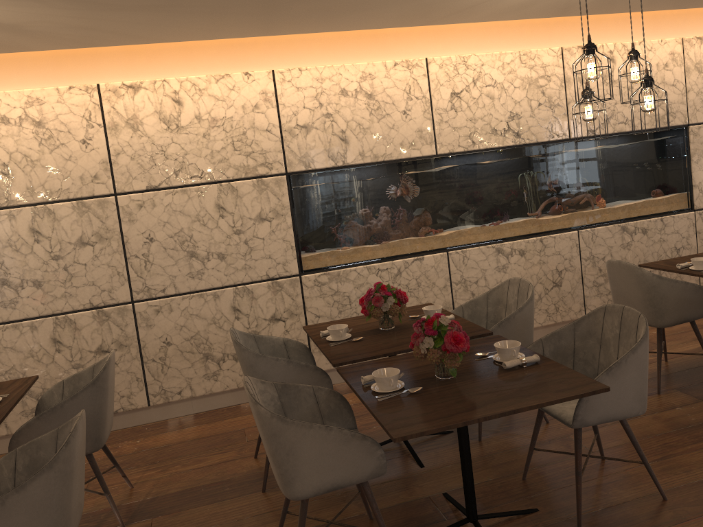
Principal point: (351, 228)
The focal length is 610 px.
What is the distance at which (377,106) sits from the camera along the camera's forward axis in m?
4.81

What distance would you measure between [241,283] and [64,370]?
1383mm

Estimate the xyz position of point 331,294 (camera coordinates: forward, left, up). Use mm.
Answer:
(4801, 155, -521)

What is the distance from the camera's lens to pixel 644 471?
3.06 m

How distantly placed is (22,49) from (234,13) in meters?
1.35

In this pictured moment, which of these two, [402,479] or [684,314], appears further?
[684,314]

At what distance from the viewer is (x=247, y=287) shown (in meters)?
4.63

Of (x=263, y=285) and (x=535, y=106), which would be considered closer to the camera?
(x=263, y=285)

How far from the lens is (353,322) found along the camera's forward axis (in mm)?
3895

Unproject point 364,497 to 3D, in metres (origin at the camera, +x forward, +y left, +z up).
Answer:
(2.88, -0.06, -1.28)

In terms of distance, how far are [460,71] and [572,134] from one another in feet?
3.82

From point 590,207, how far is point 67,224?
4.25 m

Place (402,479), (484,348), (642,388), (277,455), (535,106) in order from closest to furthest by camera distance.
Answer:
1. (277,455)
2. (642,388)
3. (484,348)
4. (402,479)
5. (535,106)

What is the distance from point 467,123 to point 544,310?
176cm

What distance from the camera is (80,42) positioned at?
3.72 meters

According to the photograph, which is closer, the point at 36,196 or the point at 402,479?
the point at 402,479

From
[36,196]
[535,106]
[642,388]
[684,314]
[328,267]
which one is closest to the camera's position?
[642,388]

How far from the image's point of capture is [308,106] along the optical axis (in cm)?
467

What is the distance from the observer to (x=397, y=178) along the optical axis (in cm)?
490

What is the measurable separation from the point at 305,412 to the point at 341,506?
640 mm

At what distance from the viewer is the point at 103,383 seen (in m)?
3.10

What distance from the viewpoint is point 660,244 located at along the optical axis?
5558 mm

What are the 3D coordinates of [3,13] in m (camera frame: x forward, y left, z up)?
(3.00, 1.72, 1.06)
